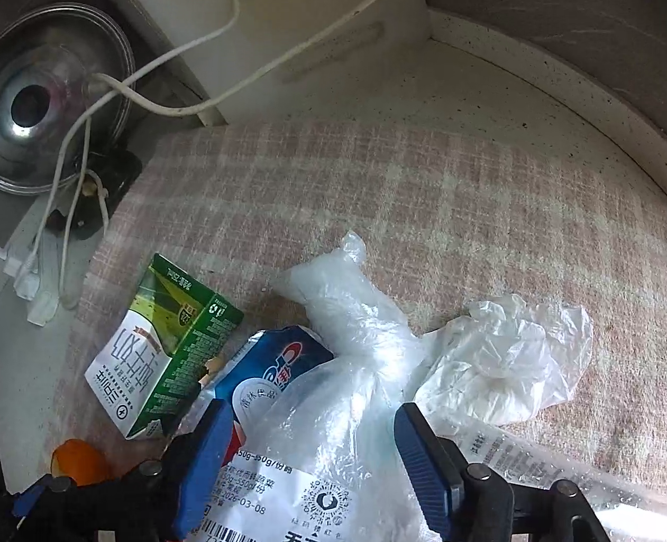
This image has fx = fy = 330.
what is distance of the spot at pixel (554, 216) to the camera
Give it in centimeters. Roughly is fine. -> I'd estimate 18 centimeters.
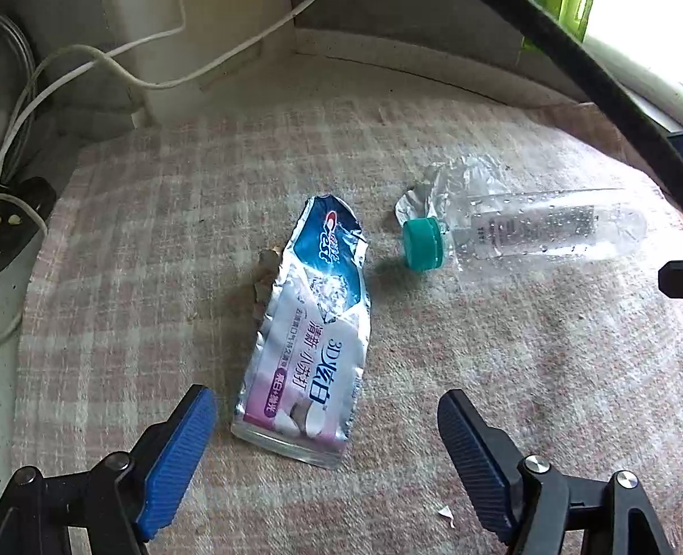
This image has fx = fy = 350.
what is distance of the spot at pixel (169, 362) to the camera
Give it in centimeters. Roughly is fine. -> I'd estimate 18 centimeters.
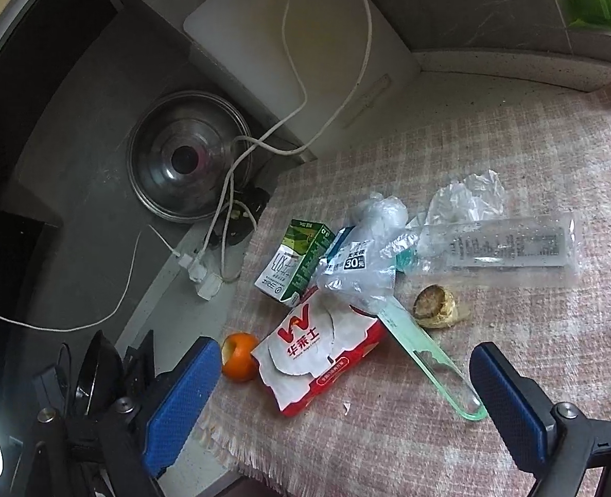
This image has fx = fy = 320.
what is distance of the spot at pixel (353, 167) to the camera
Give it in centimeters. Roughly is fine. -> I'd estimate 47 centimeters.
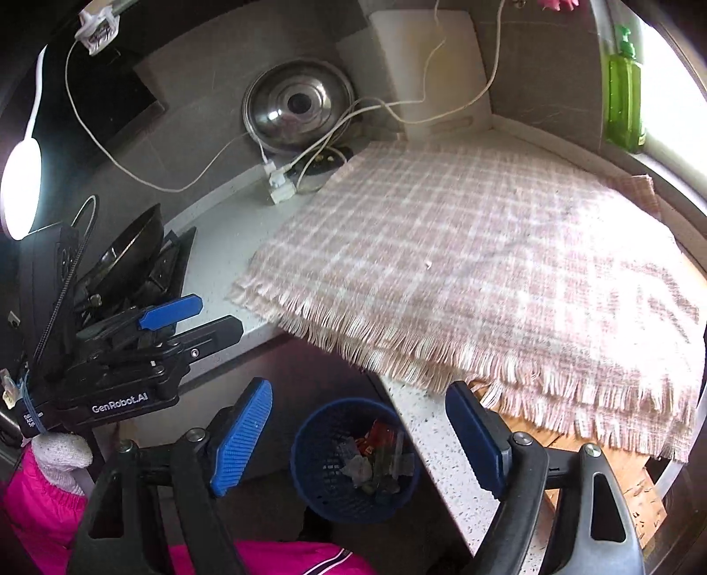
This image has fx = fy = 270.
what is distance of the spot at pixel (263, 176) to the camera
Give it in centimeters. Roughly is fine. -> I'd estimate 71 centimeters.
